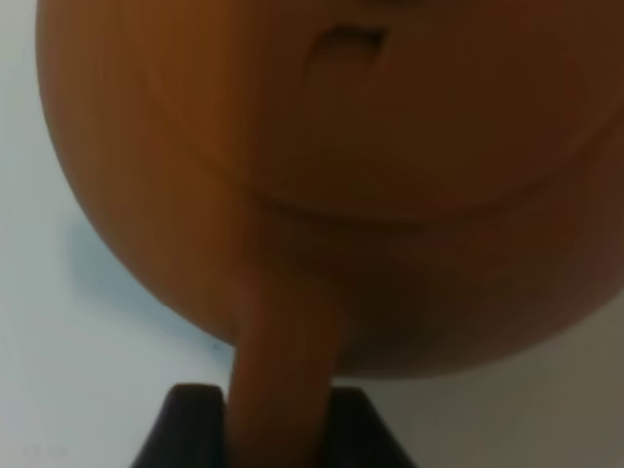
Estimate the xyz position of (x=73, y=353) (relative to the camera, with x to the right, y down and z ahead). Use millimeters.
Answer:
(-71, 36, 305)

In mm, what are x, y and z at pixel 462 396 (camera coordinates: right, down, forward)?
(34, 36, 238)

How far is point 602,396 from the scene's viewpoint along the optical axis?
22.1 centimetres

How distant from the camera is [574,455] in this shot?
0.750 feet

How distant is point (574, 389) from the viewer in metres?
0.223

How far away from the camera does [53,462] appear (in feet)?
1.064

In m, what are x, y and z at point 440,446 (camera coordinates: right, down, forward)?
(0.029, 0.049, 0.246)

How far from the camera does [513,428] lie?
0.768 ft

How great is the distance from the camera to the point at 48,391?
0.316m

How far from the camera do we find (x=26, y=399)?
12.72 inches

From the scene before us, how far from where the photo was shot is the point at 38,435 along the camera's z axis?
32.5cm

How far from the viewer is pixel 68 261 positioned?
0.295 metres
